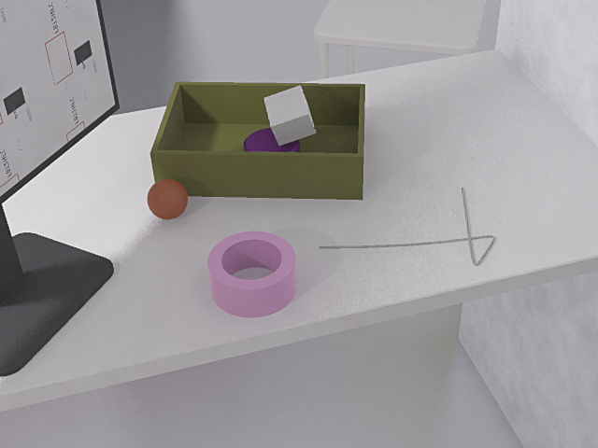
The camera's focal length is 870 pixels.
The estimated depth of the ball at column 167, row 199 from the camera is 118 cm.
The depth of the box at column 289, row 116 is 126 cm.
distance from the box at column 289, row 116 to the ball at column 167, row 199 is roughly 22 cm
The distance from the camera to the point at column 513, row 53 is 153 cm.
